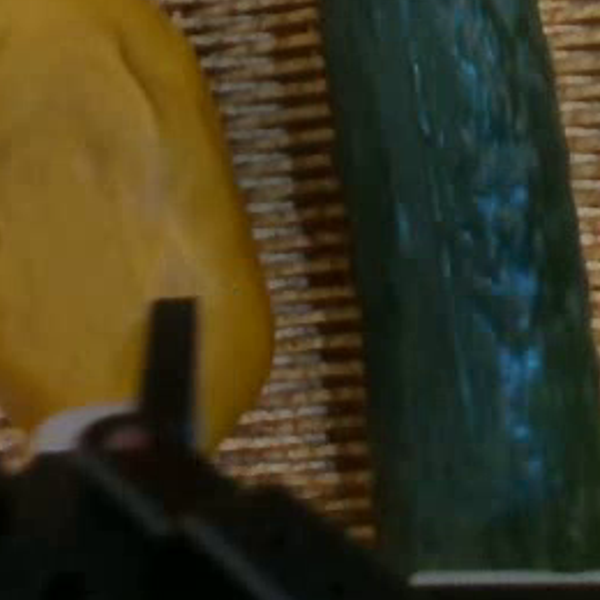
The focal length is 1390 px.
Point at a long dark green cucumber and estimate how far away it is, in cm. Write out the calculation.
Pixel: (439, 68)
Edges: (329, 75), (549, 46)
Size in pixels = √((549 - 329)² + (75 - 46)²) = 222 px
True size ≈ 3.5 cm
Depth = focal length × true size / size in pixels = 1390 × 3.5 / 222 = 21.9 cm
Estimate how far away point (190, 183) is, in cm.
21.8
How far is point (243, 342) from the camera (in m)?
0.216
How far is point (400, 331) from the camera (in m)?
0.212
